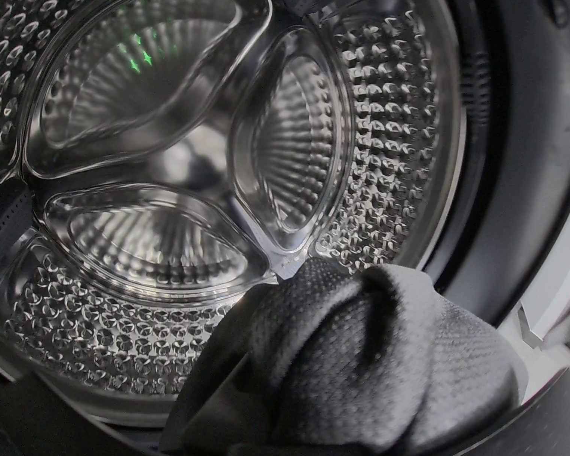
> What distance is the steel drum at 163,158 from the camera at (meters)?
0.206 m
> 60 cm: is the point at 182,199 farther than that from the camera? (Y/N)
N
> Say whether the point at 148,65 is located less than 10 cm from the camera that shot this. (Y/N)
N
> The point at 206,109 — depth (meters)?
0.193 m
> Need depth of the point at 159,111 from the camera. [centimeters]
17.7 cm
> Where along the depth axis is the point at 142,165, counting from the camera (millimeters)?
200 mm
